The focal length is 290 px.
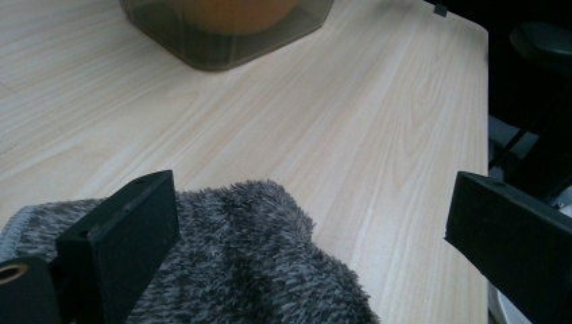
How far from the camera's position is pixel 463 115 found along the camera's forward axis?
29.3 centimetres

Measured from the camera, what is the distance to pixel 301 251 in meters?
0.11

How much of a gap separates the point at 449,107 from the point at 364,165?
5.75 inches

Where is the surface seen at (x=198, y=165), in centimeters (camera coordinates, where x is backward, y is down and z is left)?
(-18.6, 0.2, 5.5)

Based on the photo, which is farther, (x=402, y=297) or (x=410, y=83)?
(x=410, y=83)

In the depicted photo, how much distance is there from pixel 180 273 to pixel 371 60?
29.1 centimetres

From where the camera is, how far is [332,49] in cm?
31.9

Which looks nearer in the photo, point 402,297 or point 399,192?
point 402,297

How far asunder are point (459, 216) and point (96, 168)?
181mm

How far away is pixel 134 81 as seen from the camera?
220mm

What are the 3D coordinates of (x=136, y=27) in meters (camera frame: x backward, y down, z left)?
(-0.263, -0.122, 0.135)

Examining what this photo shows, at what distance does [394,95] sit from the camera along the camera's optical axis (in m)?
0.29

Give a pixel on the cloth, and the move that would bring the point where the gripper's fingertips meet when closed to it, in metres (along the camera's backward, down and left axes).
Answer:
[235,263], offset (-0.018, 0.038, 0.032)

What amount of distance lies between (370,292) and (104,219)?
0.14 meters

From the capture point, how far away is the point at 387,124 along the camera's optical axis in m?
0.26

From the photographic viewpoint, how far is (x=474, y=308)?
166mm

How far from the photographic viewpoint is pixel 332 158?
21.6cm

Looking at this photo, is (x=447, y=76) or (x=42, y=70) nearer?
(x=42, y=70)
